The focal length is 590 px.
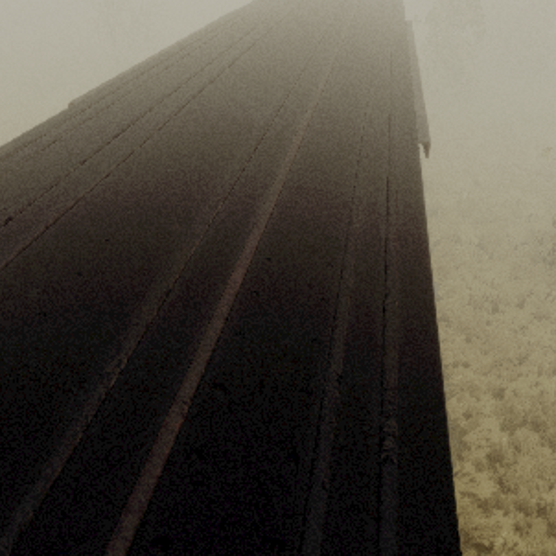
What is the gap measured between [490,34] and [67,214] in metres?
31.5

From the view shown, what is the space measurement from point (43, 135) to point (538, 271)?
11.7m

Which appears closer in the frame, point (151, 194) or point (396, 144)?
point (151, 194)

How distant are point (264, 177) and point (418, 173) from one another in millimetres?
1431

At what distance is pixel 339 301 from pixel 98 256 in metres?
1.24

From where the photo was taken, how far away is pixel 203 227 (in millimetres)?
3266

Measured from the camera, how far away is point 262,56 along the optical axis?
7.14m

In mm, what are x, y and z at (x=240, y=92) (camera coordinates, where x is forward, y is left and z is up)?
(5643, 374, 1840)

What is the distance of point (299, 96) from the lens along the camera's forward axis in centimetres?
579

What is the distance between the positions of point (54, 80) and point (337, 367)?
2536cm

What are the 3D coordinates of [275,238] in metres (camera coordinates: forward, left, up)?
(3.40, 0.02, 0.24)

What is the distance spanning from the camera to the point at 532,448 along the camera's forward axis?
32.5 feet

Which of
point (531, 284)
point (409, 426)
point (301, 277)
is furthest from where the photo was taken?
point (531, 284)

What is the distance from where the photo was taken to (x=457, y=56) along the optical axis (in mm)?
25727

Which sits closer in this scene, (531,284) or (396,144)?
(396,144)

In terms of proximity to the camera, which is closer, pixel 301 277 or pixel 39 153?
pixel 301 277

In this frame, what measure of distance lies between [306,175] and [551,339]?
387 inches

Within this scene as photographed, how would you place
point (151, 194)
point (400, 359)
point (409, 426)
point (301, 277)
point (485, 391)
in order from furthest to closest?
point (485, 391) → point (151, 194) → point (301, 277) → point (400, 359) → point (409, 426)

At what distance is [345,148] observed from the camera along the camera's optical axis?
486 centimetres

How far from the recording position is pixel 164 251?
10.0 ft

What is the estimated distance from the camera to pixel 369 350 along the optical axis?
110 inches

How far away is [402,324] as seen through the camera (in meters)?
3.04

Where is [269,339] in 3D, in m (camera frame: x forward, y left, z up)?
(2.67, 0.04, -0.26)
